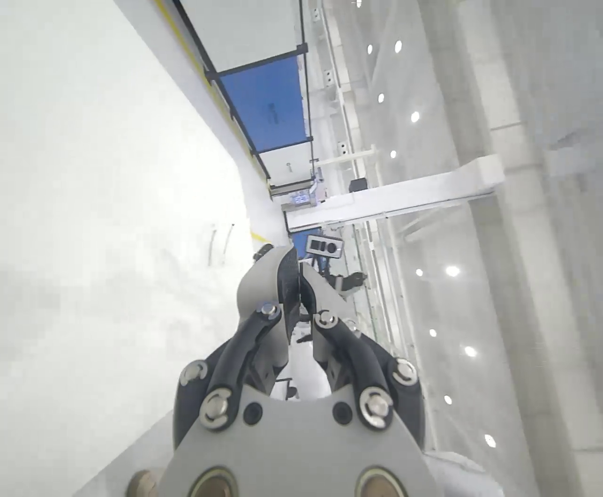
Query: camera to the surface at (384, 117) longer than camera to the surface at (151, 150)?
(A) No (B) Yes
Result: (B) Yes
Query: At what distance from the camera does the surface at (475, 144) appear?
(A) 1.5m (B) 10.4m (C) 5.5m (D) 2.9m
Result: (D) 2.9m
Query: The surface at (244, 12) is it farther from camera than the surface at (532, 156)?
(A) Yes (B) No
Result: (B) No
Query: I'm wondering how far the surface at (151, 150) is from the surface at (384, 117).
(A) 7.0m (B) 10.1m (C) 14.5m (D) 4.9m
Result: (D) 4.9m
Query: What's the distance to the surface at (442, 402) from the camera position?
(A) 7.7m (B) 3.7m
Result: (B) 3.7m
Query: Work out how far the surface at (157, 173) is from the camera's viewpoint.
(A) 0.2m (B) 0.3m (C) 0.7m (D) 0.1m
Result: (B) 0.3m
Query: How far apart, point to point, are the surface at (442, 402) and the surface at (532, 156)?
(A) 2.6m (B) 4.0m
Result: (B) 4.0m
